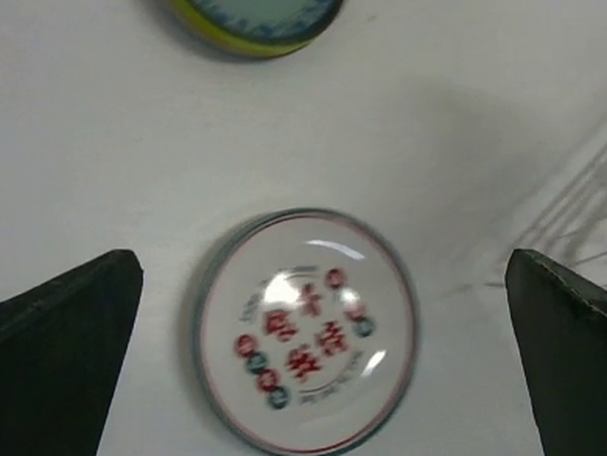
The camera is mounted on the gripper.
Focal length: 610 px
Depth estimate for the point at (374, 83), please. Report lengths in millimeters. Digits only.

512

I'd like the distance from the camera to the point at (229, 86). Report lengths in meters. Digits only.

0.460

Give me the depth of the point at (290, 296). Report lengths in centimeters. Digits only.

45.8

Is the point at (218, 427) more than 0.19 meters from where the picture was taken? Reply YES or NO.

YES

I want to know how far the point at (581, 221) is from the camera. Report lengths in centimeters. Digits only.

59.2

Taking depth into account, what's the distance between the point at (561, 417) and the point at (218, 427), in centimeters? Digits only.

34.7

